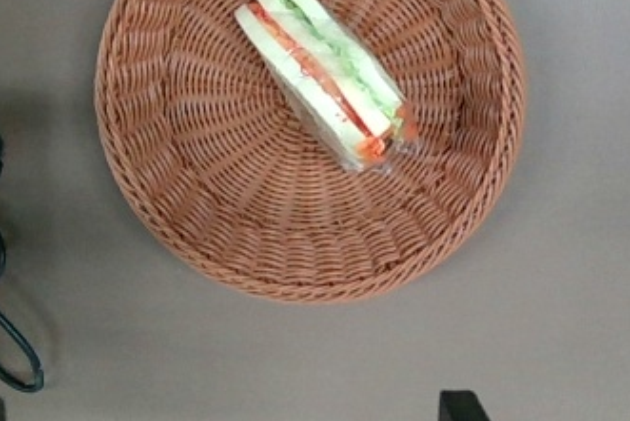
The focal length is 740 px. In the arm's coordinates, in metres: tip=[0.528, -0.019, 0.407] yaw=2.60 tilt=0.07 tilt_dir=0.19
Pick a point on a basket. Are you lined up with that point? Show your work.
Basket: pixel (214, 160)
Going straight down, the gripper lands at: (326, 136)
Offset right in the image ~ -0.091 m
Offset up in the image ~ -0.036 m
Image right, in the arm's axes = (cos(yaw), sin(yaw)) = (cos(2.60), sin(2.60)) = (-0.857, 0.516)
Image up, in the arm's axes = (-sin(yaw), cos(yaw)) = (-0.516, -0.857)
Move = offset right * image right + offset up * image up = -0.091 * (-0.857, 0.516) + (-0.036) * (-0.516, -0.857) = (0.097, -0.016) m
Target = tip + move = (0.528, -0.019) + (0.097, -0.016) = (0.625, -0.035) m
Length of the move = sqrt(0.097**2 + (-0.016)**2) = 0.098 m
Lined up (within 0.02 m)? 0.098 >= 0.02, so no
